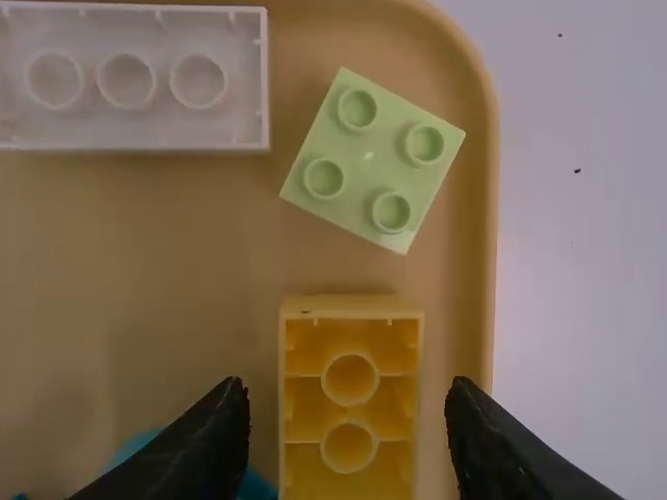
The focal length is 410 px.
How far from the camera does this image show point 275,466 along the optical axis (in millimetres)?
116

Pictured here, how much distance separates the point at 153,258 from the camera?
108 mm

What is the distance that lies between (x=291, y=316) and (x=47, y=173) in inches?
2.96

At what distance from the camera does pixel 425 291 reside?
0.113 metres

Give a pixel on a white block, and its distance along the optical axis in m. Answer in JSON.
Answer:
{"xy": [130, 78], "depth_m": 0.093}

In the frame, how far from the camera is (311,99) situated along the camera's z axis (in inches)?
4.15

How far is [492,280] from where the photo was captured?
4.27 inches

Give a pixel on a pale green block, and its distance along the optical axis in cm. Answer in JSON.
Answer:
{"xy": [373, 161], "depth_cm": 9.1}

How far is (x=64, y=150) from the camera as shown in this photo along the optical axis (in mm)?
96

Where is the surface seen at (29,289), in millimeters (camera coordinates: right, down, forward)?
(-83, 9, 107)

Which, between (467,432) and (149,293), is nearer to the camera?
(467,432)

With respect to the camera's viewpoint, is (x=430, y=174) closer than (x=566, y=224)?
Yes

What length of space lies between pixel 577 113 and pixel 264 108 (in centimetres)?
8.7

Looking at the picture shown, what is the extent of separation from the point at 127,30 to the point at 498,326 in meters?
0.122

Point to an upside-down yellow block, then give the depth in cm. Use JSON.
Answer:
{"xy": [350, 436], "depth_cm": 9.5}

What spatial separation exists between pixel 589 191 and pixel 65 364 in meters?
0.154

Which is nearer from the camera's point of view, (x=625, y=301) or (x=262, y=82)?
(x=262, y=82)

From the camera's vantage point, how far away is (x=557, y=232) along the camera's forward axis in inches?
4.58

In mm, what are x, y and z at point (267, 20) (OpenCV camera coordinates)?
(-17, -54, 93)

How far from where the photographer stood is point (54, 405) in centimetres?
11.1
